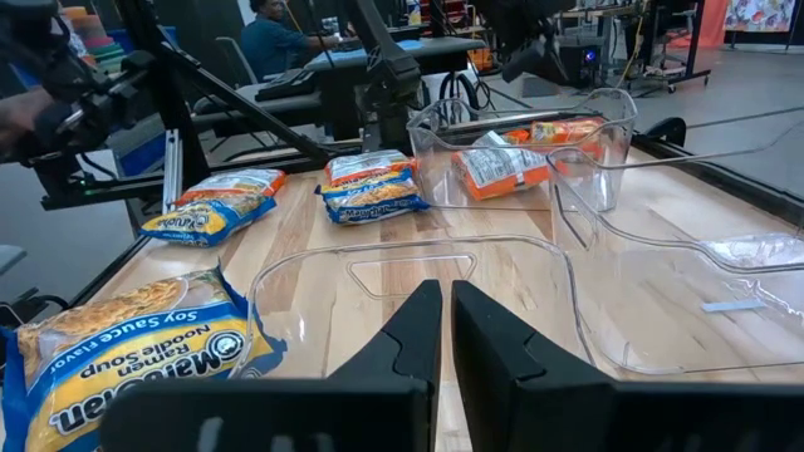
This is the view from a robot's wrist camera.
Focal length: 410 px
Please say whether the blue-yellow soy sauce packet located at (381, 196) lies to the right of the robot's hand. No
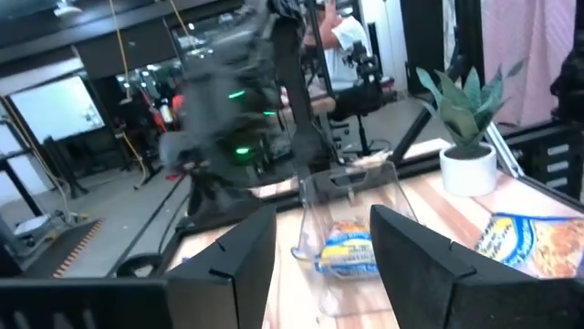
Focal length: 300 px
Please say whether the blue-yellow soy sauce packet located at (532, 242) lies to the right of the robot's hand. Yes
